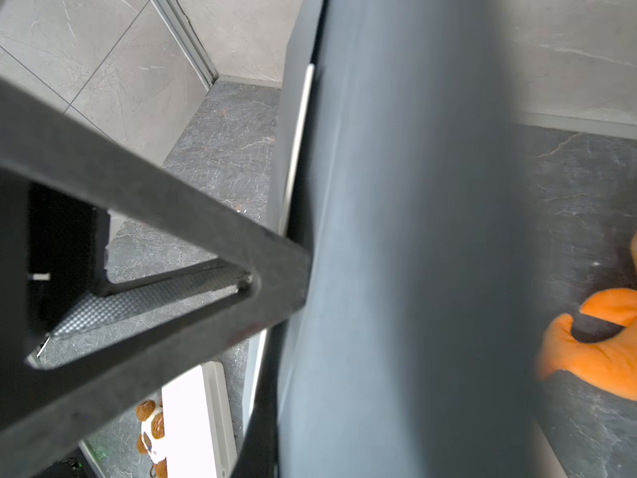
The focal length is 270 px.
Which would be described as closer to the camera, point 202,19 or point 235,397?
point 235,397

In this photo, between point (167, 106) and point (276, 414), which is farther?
point (167, 106)

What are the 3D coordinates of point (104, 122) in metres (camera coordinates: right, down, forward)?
(-0.445, -0.227, 0.498)

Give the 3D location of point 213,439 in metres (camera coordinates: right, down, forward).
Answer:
(-0.127, 0.225, 0.305)

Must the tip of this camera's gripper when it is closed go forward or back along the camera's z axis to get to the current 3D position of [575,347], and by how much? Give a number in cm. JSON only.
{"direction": "forward", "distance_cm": 20.5}

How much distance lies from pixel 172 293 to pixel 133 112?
636 mm

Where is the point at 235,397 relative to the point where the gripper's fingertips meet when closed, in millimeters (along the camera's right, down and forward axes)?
(-105, 158, 270)

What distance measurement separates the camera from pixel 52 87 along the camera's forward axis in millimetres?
412

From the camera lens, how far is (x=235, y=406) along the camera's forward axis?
360 mm

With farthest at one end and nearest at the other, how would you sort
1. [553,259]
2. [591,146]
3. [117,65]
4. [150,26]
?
1. [150,26]
2. [117,65]
3. [591,146]
4. [553,259]

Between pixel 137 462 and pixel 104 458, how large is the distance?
65mm

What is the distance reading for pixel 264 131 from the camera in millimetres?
535

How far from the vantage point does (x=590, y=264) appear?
344 millimetres

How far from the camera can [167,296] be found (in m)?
0.098

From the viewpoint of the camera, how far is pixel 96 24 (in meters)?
0.442

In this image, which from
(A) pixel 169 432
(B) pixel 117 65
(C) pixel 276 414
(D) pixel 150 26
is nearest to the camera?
(C) pixel 276 414

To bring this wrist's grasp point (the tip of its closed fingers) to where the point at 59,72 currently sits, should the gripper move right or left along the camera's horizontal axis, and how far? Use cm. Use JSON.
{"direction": "left", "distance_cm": 44.8}

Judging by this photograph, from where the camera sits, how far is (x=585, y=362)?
29.2 centimetres

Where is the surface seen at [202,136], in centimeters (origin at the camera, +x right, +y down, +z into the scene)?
(-26.4, -21.6, 57.5)

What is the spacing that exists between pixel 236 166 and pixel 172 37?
34.2cm

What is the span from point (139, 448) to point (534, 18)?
0.724 metres

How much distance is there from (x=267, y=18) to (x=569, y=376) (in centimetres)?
63.5

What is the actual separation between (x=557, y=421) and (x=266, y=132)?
552mm

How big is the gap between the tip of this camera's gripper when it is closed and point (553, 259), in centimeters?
38.2

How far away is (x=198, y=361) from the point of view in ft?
0.193

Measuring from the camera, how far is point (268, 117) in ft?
1.788

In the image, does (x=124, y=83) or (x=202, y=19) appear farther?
(x=202, y=19)
